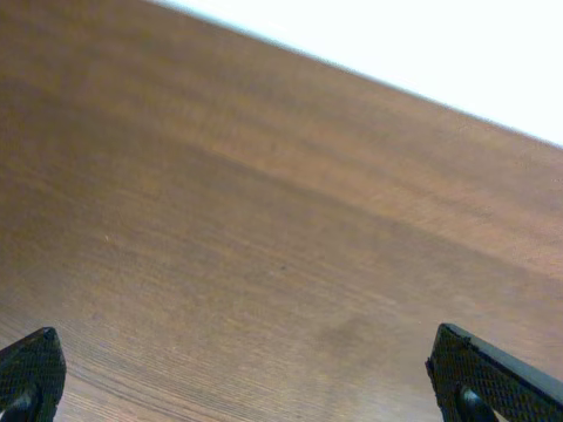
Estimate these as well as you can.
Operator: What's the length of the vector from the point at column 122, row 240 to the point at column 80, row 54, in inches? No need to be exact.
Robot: 9in
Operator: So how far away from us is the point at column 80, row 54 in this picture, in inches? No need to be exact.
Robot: 17in
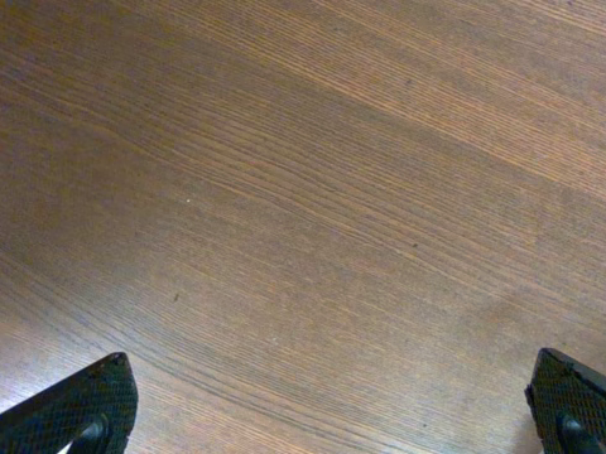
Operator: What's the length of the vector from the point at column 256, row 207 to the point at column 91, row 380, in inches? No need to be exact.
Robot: 10in
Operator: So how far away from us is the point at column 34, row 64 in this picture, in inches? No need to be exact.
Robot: 14in
